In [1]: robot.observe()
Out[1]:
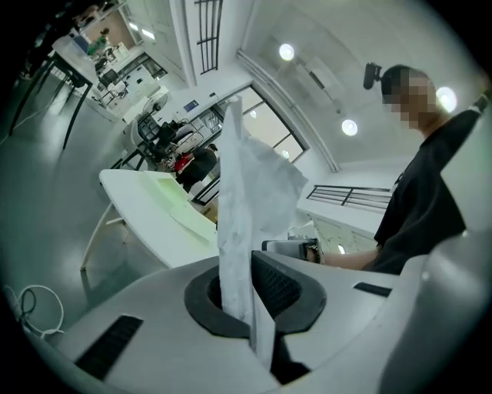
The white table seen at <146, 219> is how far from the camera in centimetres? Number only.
34
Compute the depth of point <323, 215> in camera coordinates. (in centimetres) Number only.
273
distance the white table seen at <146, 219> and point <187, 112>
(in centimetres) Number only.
406
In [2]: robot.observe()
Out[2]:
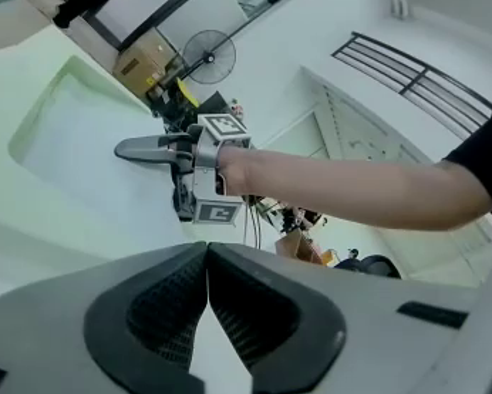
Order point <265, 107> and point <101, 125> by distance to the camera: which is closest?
point <101, 125>
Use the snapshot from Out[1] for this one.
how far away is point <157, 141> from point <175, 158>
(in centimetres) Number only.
97
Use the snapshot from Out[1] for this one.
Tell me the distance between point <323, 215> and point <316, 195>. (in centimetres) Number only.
128
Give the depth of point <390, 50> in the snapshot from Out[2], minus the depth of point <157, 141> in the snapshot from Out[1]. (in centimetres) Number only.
82
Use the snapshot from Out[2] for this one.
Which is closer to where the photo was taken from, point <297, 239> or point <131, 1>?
point <297, 239>
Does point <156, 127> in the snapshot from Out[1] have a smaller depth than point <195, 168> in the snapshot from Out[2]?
No.
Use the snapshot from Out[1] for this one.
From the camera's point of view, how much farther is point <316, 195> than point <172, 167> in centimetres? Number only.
84
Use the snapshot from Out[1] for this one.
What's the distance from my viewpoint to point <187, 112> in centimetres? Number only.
293
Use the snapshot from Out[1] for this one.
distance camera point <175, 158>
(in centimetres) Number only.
292
